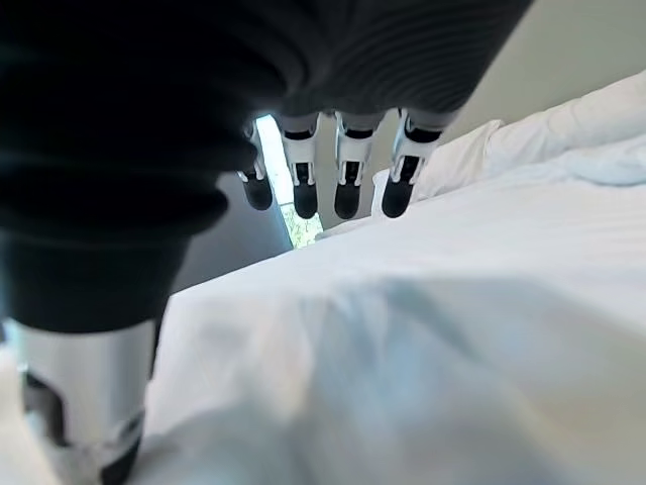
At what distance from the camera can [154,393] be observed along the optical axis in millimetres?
162

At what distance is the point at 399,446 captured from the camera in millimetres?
103

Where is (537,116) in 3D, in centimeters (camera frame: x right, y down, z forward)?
(55.8, -34.3, 77.6)

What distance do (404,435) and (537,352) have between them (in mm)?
71

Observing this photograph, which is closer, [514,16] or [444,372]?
[514,16]

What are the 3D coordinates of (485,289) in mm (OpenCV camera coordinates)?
(113, 20, 203)

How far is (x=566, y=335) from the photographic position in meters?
0.137

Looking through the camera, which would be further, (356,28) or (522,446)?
(522,446)

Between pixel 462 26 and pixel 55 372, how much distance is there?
105 mm

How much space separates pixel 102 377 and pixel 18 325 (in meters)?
0.018

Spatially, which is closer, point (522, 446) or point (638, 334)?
point (522, 446)

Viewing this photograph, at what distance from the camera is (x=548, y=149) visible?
744 millimetres

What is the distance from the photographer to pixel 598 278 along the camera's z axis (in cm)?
18.1

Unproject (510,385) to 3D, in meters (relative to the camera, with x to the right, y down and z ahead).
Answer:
(0.074, 0.046, 0.117)

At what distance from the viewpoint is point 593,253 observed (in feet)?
0.716

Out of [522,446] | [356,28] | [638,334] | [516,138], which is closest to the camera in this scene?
[356,28]

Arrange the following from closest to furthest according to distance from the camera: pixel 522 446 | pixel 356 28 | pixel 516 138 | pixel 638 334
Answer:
pixel 356 28
pixel 522 446
pixel 638 334
pixel 516 138

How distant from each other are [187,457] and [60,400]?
66 millimetres

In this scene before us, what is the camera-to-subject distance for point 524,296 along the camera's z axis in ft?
0.593

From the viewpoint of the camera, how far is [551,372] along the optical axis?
0.387ft

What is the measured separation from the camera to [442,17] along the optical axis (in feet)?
0.201

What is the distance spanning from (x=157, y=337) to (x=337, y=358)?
0.353 feet

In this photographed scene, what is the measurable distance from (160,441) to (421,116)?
157mm
